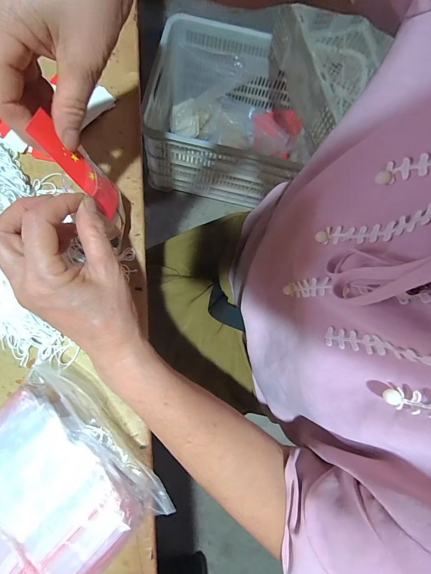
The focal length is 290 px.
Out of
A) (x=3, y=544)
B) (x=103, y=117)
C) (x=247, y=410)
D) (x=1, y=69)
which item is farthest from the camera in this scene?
(x=247, y=410)

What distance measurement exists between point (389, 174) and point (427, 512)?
21.9 cm

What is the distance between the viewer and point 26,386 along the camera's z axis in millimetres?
268

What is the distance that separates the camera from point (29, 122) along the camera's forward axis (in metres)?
0.180

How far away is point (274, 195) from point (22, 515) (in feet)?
1.631

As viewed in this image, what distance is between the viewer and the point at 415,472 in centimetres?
22.8

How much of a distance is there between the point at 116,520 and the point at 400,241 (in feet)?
1.008

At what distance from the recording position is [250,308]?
36.9cm

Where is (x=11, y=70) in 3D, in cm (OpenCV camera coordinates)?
(-12.0, -12.7, 15.5)

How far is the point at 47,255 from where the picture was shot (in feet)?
0.588

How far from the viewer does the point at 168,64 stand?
37.99 inches

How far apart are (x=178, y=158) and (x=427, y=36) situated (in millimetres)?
800

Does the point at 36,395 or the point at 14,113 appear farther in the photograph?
the point at 36,395

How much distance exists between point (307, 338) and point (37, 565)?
0.297 metres

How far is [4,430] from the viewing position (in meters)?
0.246

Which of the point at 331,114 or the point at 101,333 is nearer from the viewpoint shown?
the point at 101,333

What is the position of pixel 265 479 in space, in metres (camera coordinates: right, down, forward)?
(0.040, 0.164, 0.263)

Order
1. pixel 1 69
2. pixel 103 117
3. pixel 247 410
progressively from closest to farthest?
pixel 1 69, pixel 103 117, pixel 247 410

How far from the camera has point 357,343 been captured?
0.790 ft

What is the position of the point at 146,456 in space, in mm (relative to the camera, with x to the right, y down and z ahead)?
(-69, 163, 280)

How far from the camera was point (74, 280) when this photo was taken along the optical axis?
7.51 inches

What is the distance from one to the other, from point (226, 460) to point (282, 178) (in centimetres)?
86.7

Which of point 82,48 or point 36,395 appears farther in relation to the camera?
point 36,395
